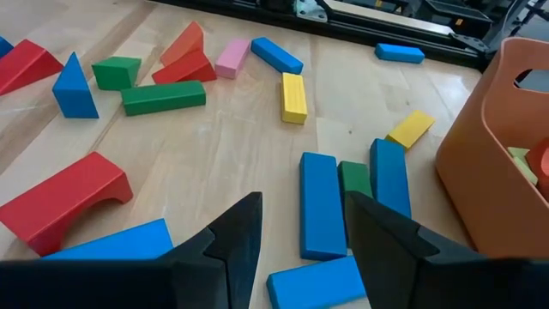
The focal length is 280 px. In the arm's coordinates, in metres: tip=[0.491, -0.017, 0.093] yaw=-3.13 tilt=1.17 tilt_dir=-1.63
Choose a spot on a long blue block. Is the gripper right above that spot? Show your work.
Long blue block: pixel (322, 284)
Spot straight below the gripper: (272, 284)
Offset right in the picture ≈ 0.032 m
Offset up in the picture ≈ 0.002 m
Picture right, in the arm's axes = (cos(yaw), sin(yaw)) = (cos(-3.13), sin(-3.13)) = (-1.000, -0.012)
Picture up, in the arm's axes = (-sin(yaw), cos(yaw)) = (0.012, -1.000)
Move = offset right * picture right + offset up * picture up = 0.032 * (-1.000, -0.012) + 0.002 * (0.012, -1.000) = (-0.032, -0.002) m
Target = tip + move = (0.491, -0.017) + (-0.032, -0.002) = (0.459, -0.019) m
Distance to move = sqrt((-0.032)^2 + (-0.002)^2) = 0.032 m
Lined up (within 0.02 m)? 0.032 >= 0.02, so no
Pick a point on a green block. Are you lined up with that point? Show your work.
Green block: pixel (157, 98)
Spot straight below the gripper: (272, 284)
Offset right in the picture ≈ -0.110 m
Offset up in the picture ≈ 0.154 m
Picture right, in the arm's axes = (cos(yaw), sin(yaw)) = (cos(-3.13), sin(-3.13)) = (-1.000, -0.012)
Picture up, in the arm's axes = (-sin(yaw), cos(yaw)) = (0.012, -1.000)
Move = offset right * picture right + offset up * picture up = -0.110 * (-1.000, -0.012) + 0.154 * (0.012, -1.000) = (0.112, -0.153) m
Target = tip + move = (0.491, -0.017) + (0.112, -0.153) = (0.603, -0.170) m
Distance to move = sqrt(0.112^2 + (-0.153)^2) = 0.190 m
Lined up (within 0.02 m)? 0.190 >= 0.02, so no
